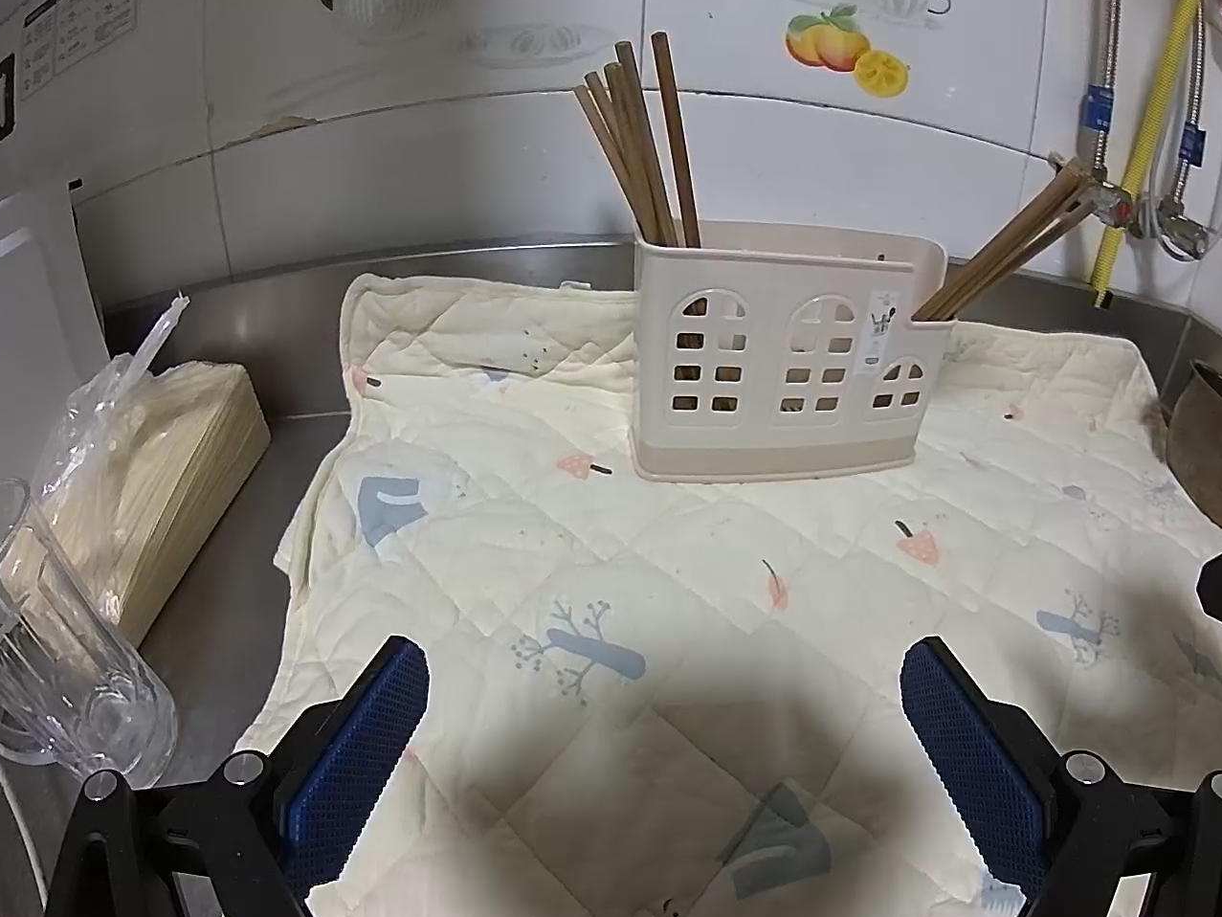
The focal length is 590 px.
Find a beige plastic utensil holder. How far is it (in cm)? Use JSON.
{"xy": [783, 351], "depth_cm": 31.0}
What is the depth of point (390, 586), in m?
0.270
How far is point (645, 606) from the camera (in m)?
0.277
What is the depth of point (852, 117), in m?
0.362
